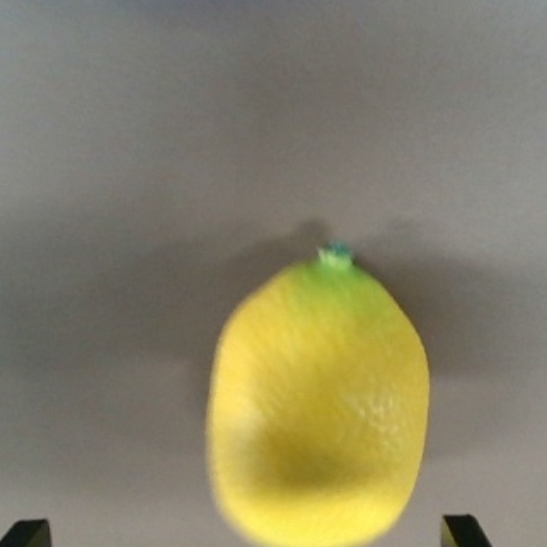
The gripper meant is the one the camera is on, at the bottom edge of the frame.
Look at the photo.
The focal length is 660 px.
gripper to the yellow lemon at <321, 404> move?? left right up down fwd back Right by 1.8 centimetres; up by 3.2 centimetres; back by 0.3 centimetres
